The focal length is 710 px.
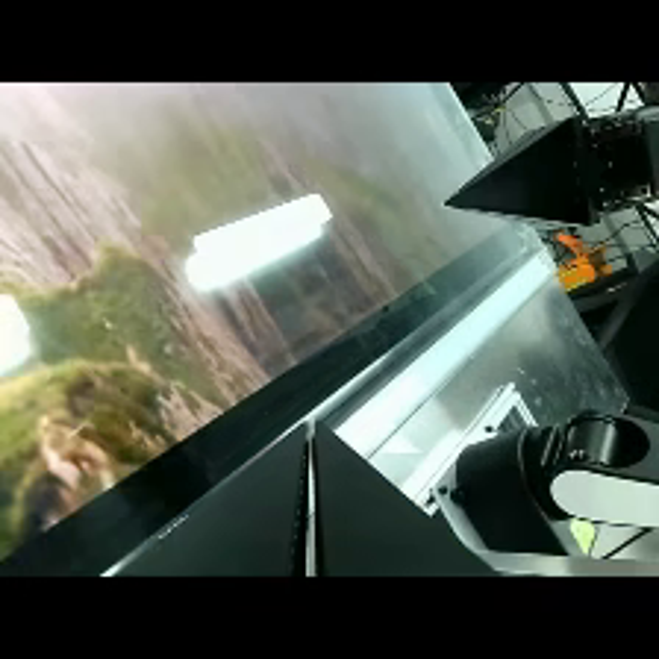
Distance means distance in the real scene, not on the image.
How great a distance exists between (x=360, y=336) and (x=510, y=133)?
8.639ft

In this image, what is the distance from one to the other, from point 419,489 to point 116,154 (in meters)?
0.39

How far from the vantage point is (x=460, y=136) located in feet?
3.42

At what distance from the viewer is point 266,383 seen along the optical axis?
587 mm

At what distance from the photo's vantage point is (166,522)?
47.6 cm

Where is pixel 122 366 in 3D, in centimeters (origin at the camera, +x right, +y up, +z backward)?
(-12.9, -1.8, -49.3)

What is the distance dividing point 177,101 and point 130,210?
0.460 ft

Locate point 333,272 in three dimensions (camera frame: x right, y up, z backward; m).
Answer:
(0.027, 0.069, -0.708)

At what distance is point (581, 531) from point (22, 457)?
1.595ft

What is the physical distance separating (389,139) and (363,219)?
0.17m

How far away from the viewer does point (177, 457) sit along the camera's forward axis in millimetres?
501

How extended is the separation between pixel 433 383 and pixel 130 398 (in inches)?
14.15

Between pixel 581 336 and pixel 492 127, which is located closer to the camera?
pixel 581 336

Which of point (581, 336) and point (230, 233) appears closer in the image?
point (230, 233)

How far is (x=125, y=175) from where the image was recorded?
55.6 cm

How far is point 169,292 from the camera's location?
546 millimetres

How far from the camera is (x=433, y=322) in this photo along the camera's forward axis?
80.5cm

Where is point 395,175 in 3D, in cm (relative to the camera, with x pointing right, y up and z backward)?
(10.8, 20.3, -86.5)

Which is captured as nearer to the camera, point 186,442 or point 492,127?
point 186,442

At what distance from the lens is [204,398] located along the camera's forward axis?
536mm

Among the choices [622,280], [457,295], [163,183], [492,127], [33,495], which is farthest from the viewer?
[492,127]

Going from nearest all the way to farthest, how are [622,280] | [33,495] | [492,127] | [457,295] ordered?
[33,495]
[457,295]
[622,280]
[492,127]

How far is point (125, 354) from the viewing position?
49.8 cm
